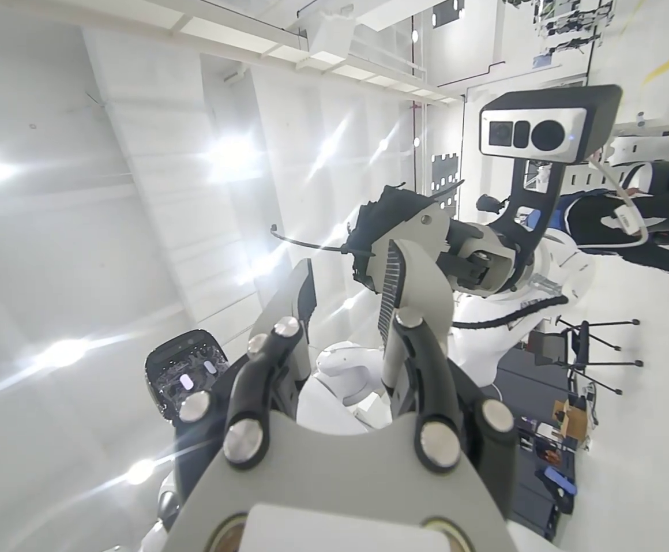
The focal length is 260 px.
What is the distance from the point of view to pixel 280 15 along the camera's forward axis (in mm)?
2393

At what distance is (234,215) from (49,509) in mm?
3432

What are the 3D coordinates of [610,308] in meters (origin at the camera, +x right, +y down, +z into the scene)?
(3.121, 0.366, 2.811)

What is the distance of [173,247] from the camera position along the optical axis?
2.849 meters

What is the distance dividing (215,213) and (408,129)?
520.2 centimetres

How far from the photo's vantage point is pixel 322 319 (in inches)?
200.94

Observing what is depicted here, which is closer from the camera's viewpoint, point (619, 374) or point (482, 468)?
point (482, 468)

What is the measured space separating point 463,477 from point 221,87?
412.4 centimetres

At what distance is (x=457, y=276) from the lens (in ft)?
0.668

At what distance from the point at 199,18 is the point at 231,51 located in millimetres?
575

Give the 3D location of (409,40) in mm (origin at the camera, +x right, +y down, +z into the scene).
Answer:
(1590, -4993, 5066)

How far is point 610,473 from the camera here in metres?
1.824

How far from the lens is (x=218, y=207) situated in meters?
3.172

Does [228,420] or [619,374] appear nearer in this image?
[228,420]

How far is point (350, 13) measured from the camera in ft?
7.791

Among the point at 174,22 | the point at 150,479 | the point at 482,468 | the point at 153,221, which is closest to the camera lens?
the point at 482,468

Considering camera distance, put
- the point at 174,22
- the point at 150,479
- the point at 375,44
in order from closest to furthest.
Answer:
1. the point at 174,22
2. the point at 150,479
3. the point at 375,44

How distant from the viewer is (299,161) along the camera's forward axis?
12.440 feet

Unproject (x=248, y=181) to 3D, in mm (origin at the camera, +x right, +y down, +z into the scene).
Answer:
(-1132, -1267, 3379)

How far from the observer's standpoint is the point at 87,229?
252.9 centimetres

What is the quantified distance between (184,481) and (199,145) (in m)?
3.428

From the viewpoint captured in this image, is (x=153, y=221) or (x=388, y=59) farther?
(x=388, y=59)

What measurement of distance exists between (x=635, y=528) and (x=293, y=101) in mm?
4981
